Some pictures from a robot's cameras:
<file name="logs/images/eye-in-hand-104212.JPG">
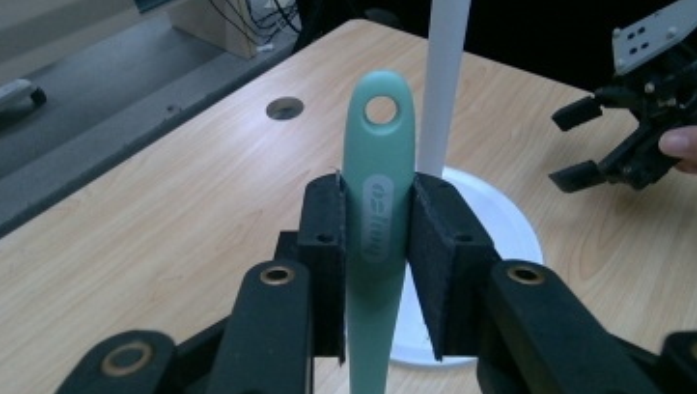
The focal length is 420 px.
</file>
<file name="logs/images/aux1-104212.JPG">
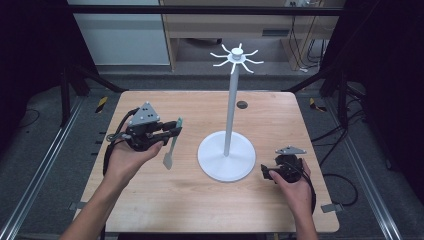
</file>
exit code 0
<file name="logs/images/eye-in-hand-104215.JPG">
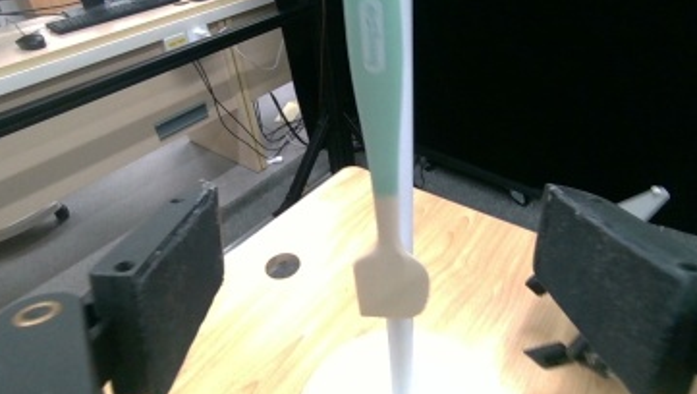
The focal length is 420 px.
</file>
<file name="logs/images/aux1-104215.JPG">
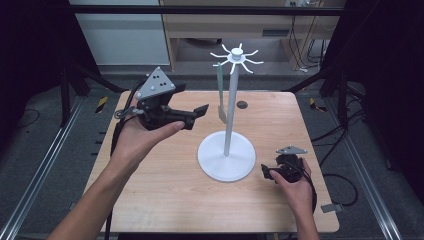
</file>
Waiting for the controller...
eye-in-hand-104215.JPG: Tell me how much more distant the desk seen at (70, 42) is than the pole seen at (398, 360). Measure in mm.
892
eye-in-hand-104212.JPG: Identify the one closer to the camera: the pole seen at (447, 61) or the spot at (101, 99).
pole seen at (447, 61)
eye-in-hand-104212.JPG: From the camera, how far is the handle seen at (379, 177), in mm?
104
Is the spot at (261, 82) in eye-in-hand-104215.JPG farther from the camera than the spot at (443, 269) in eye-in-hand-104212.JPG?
Yes.
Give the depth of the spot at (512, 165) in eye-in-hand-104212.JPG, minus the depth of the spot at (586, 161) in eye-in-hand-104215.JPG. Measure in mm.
-842
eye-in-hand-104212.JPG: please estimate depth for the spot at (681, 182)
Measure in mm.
423
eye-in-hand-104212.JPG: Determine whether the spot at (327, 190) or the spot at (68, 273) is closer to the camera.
spot at (327, 190)
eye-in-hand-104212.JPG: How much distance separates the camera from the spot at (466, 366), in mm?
317
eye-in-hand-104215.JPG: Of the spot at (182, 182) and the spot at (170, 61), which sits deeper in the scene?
spot at (182, 182)
